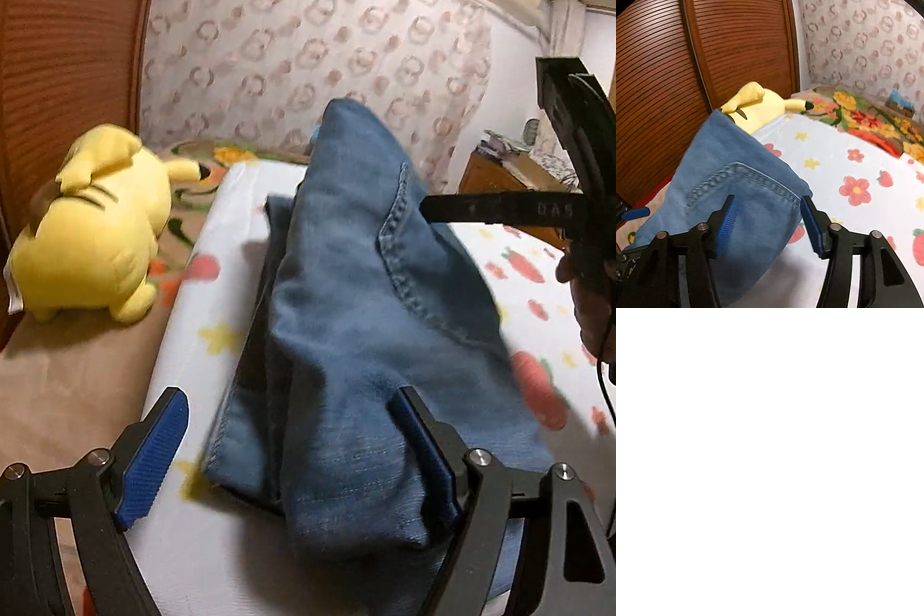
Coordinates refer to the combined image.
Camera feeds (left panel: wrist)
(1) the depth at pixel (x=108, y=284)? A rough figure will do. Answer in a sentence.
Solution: The range from the camera to pixel (x=108, y=284) is 0.34 meters.
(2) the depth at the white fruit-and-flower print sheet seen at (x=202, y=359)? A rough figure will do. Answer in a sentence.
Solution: The range from the camera to the white fruit-and-flower print sheet seen at (x=202, y=359) is 0.16 meters.
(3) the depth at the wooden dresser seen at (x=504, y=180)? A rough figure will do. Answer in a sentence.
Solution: The range from the camera to the wooden dresser seen at (x=504, y=180) is 1.60 meters.
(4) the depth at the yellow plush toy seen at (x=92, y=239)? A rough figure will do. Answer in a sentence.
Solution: The range from the camera to the yellow plush toy seen at (x=92, y=239) is 0.31 meters.
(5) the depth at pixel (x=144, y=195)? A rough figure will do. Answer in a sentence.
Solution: The range from the camera to pixel (x=144, y=195) is 0.46 meters.
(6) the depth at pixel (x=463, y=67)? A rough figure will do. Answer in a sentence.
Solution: The range from the camera to pixel (x=463, y=67) is 1.43 meters.
